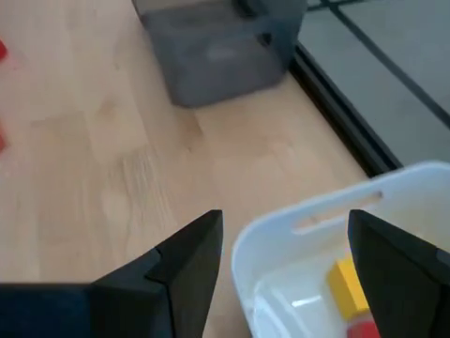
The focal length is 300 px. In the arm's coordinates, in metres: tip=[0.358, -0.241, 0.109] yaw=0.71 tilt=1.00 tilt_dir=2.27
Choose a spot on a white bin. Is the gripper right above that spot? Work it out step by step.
White bin: at (442, 203)
Going straight down, the gripper lands at: (269, 299)
Error right in the picture ≈ 0.097 m
Error up in the picture ≈ 0.038 m
Picture right, in the arm's axes = (cos(yaw), sin(yaw)) = (cos(0.71), sin(0.71)) = (0.758, 0.652)
Picture up, in the arm's axes = (-sin(yaw), cos(yaw)) = (-0.652, 0.758)
Move = error right × picture right + error up × picture up = 0.097 × (0.758, 0.652) + 0.038 × (-0.652, 0.758) = (0.049, 0.092) m
Target = tip + move = (0.358, -0.241) + (0.049, 0.092) = (0.407, -0.149) m
Length of the move = √(0.049² + 0.092²) = 0.104 m
Lined up (within 0.02 m)? 0.104 ≥ 0.02, so no
